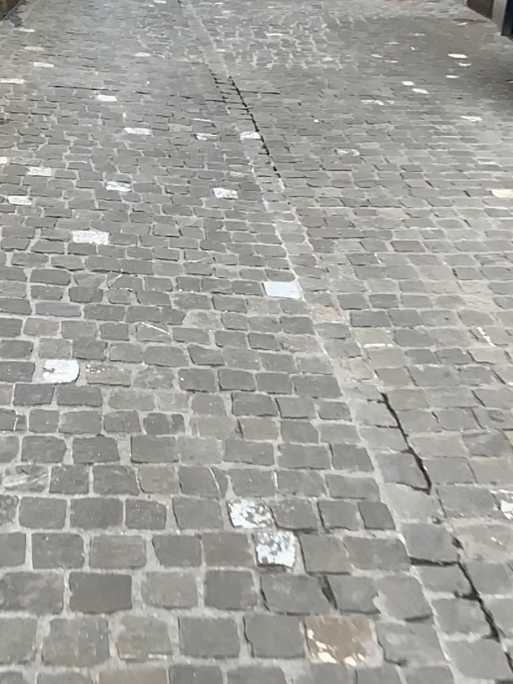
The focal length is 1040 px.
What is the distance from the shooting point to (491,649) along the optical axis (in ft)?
6.11

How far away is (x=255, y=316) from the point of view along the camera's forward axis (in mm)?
2906

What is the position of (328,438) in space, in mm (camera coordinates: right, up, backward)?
(163, -216, -2391)

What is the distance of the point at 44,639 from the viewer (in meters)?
1.73

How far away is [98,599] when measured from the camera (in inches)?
71.8

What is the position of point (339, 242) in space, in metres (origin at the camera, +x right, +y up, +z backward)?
(0.27, 0.33, -3.46)

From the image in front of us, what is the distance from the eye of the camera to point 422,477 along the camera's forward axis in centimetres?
229

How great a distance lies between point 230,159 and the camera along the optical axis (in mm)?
4192

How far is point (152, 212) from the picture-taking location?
3.52 m

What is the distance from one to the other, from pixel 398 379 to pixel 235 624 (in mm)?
1007

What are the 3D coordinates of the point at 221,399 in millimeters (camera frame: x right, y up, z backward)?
(-84, -133, -2481)

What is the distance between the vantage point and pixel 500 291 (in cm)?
316

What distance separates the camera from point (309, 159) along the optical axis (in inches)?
169
